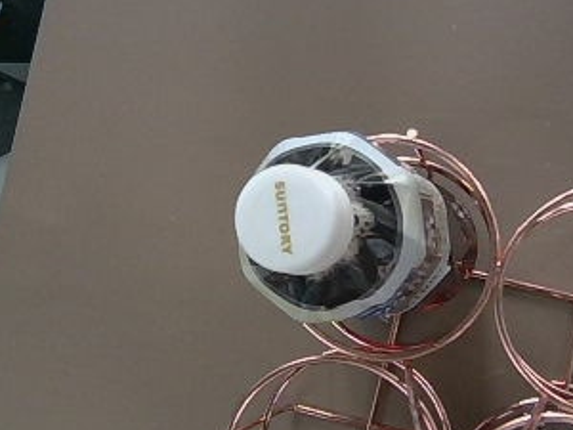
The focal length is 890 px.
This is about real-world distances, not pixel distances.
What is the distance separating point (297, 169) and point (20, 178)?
0.965ft

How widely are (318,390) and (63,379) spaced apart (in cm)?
13.8

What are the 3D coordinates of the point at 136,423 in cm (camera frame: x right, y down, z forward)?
(-7.8, 10.9, 47.0)

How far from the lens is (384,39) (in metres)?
0.459

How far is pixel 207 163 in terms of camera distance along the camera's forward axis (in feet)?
1.557

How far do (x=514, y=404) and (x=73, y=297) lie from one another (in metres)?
0.238

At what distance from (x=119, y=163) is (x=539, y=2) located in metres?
0.234

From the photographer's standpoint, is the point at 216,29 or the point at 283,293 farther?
the point at 216,29

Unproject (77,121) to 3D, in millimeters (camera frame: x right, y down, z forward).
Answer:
(-113, -50, 492)

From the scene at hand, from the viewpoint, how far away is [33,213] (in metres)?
0.493

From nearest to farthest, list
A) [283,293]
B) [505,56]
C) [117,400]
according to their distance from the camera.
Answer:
[283,293], [505,56], [117,400]

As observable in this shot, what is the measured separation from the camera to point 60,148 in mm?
493

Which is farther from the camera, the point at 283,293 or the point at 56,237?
the point at 56,237

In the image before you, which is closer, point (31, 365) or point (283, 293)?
point (283, 293)

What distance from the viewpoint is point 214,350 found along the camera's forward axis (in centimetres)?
46.4

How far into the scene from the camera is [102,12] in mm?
495

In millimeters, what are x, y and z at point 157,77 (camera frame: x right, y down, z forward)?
(-69, -73, 485)

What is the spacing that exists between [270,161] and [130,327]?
0.231 metres

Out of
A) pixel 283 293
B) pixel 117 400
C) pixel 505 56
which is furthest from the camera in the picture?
pixel 117 400

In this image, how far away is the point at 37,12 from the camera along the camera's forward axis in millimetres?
533

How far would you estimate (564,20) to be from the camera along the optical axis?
43.9 centimetres

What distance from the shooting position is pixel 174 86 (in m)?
0.482

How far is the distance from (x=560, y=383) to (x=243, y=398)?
159mm
